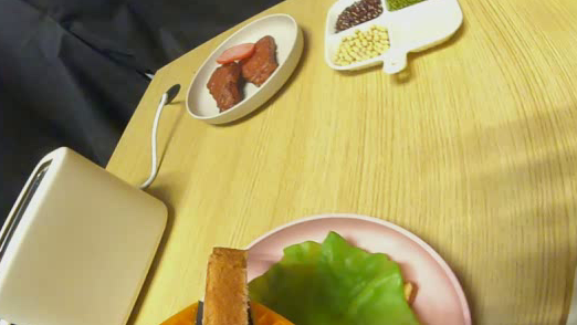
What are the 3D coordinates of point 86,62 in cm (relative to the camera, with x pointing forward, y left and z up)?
(91.1, 58.2, 34.4)

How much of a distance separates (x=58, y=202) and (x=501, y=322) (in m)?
0.374

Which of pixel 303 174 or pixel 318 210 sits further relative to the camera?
pixel 303 174

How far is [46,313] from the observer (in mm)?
267

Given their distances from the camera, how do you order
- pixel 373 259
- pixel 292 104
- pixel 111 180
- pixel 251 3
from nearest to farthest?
1. pixel 373 259
2. pixel 111 180
3. pixel 292 104
4. pixel 251 3

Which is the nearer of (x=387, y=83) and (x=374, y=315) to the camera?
(x=374, y=315)

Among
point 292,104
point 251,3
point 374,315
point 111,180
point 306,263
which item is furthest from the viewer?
point 251,3

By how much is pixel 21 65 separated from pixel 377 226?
3.472 feet

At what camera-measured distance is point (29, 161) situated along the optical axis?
0.818m

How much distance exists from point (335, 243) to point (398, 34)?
0.795 ft

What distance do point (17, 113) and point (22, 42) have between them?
0.803 feet

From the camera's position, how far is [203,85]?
54.2 centimetres

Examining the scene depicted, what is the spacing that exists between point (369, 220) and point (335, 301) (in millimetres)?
61

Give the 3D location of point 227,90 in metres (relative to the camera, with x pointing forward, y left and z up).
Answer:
(0.456, 0.077, 0.108)

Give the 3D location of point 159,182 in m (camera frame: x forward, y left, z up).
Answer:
(0.484, 0.179, -0.033)

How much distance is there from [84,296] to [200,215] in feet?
0.538

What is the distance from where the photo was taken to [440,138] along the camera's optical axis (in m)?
0.264

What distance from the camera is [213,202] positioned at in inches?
15.26

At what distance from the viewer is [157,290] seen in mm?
356

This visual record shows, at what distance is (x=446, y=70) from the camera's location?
0.953 feet

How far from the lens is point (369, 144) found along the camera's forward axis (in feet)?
0.996

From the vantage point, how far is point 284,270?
244 mm

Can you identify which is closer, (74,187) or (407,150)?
(407,150)
